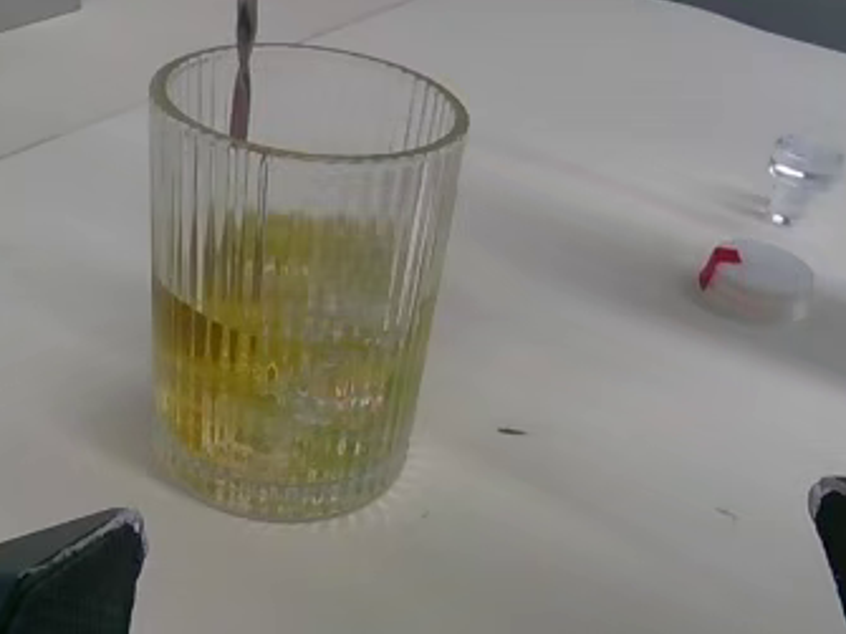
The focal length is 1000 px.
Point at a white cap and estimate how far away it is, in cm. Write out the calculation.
Pixel: (751, 279)
Edges: (703, 270), (812, 292)
Apparent span = sqrt((812 - 703)**2 + (292 - 270)**2) = 111 px
Actual span ~ 3.9 cm
Distance from the camera = focal length * actual span / apparent span = 1000 * 3.9 / 111 = 35.1 cm
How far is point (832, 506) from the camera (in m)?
0.098
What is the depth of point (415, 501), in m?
0.258
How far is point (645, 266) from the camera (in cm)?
37.8
